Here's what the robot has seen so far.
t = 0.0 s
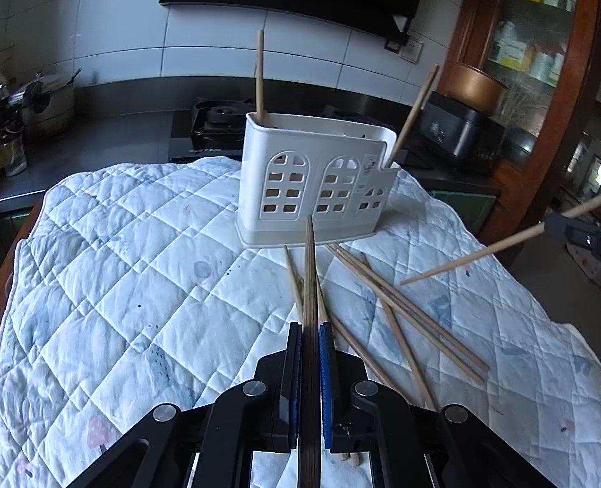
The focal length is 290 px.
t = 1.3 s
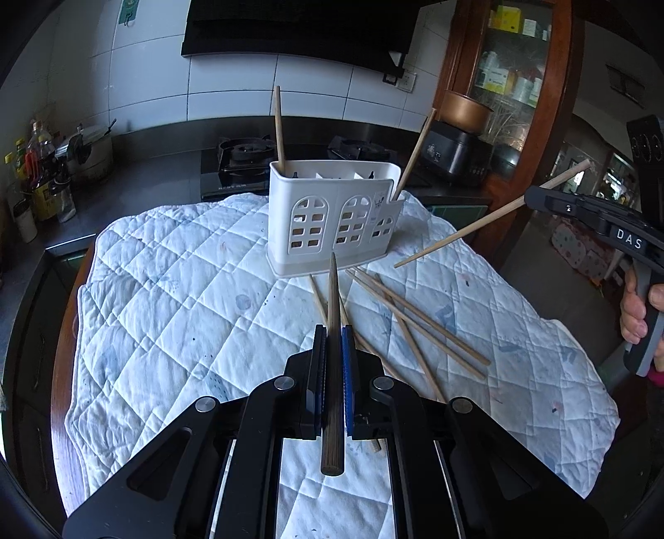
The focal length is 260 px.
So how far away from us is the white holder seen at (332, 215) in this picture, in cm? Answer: about 30.7 centimeters
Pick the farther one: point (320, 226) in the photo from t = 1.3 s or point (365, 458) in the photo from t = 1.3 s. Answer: point (320, 226) in the photo from t = 1.3 s
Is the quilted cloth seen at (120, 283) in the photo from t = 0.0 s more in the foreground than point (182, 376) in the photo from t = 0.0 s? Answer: no
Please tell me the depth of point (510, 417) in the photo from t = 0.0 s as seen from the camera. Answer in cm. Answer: about 20.0 centimeters
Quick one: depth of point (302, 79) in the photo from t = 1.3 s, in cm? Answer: about 80.4 centimeters
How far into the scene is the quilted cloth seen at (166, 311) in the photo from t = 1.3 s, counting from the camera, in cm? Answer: about 26.2 centimeters
